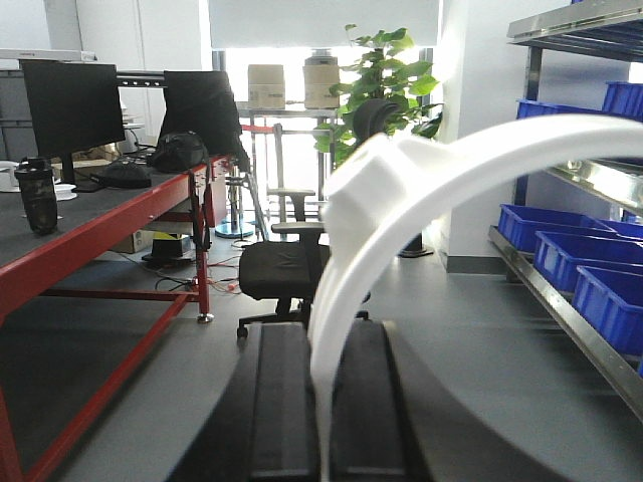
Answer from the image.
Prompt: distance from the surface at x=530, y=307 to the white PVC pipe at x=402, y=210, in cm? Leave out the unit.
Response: 280

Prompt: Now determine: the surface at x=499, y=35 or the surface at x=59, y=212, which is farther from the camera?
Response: surface at x=499, y=35

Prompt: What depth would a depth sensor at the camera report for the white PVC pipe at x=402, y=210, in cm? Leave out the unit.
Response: 9

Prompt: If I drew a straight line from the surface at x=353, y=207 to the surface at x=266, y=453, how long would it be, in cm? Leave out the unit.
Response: 4

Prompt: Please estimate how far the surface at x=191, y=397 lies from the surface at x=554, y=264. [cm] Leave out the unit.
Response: 155

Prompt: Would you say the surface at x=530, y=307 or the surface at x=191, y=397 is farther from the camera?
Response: surface at x=530, y=307

